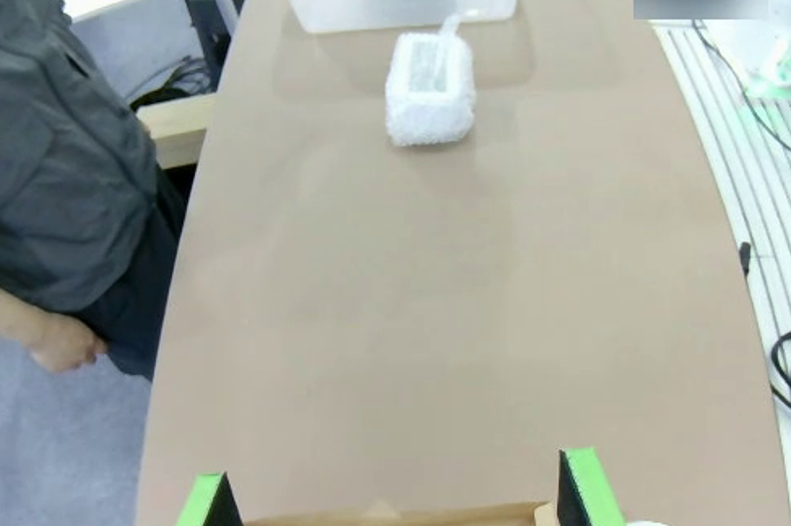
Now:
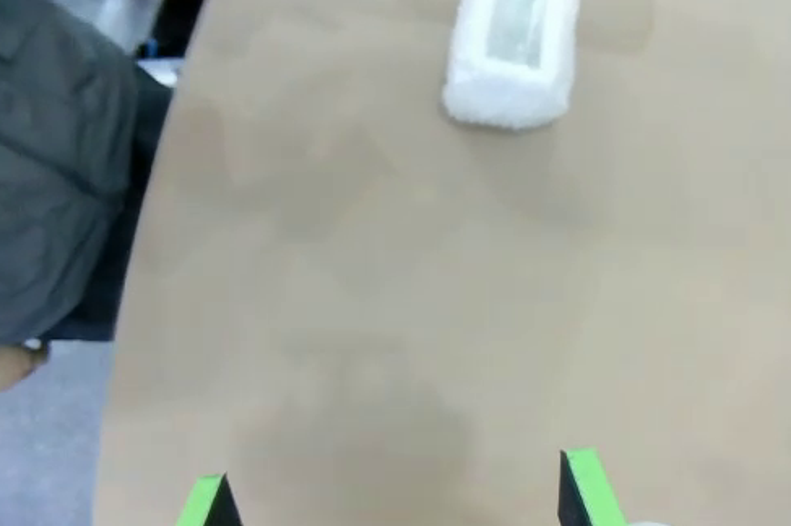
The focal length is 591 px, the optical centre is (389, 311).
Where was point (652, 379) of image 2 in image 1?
[586, 286]
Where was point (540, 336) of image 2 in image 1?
[487, 272]
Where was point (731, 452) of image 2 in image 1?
[674, 331]
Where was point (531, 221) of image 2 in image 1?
[466, 200]
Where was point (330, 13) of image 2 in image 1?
[303, 101]
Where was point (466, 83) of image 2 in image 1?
[400, 114]
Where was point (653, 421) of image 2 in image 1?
[596, 317]
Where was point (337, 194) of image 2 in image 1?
[321, 208]
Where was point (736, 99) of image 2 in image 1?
[609, 95]
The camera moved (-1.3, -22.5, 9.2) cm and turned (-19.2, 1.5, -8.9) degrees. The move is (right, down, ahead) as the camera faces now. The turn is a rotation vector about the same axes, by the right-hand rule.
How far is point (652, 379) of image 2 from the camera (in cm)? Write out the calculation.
Same point in image 1: (586, 286)
Lens distortion: too large to triangulate
Estimated depth ≈ 42.2 cm
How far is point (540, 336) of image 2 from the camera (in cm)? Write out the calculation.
Same point in image 1: (487, 272)
Lens distortion: small
Corrected for the turn = (487, 272) rotated by (19.2, -1.5, 8.9) degrees = (500, 78)
Parallax in y = 78 - 336 = -258 px
Pixels from centre = 78 - 311 = -233 px
Depth = (focal length × move down - pixels from centre × move ahead) / parallax = (591 × (-22.5) - (-233) × 9.2) / (-258) = (-13297.5 - (-2143.6)) / (-258) = -11153.9 / (-258) = 43.2 cm
